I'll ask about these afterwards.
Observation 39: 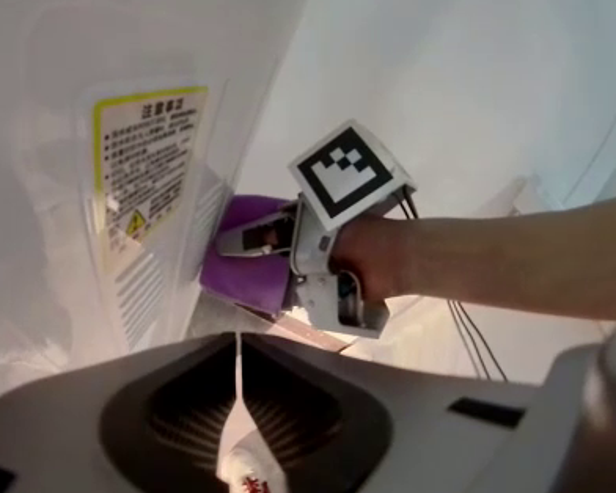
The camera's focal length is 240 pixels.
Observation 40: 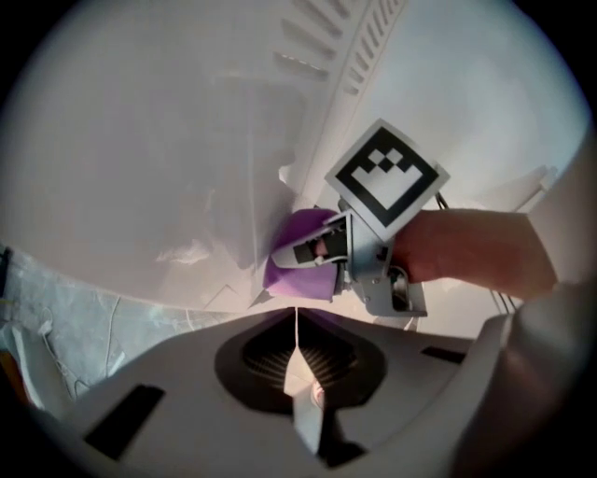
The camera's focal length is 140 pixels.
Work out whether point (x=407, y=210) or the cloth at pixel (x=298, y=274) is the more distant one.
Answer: The cloth at pixel (x=298, y=274).
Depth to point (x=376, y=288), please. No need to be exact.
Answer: 13cm.
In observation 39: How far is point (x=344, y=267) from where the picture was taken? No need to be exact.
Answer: 20cm.
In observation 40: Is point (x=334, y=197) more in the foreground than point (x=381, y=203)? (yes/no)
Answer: No.
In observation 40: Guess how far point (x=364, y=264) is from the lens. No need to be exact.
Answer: 12cm.
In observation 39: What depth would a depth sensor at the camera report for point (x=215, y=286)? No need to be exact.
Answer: 26cm.
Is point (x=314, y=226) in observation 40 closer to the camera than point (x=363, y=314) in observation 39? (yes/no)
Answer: Yes.
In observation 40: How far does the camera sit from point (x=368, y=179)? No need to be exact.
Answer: 11cm.
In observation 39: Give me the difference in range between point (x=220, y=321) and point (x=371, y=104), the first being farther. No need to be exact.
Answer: 36cm.
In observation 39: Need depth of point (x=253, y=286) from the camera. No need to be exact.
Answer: 24cm.
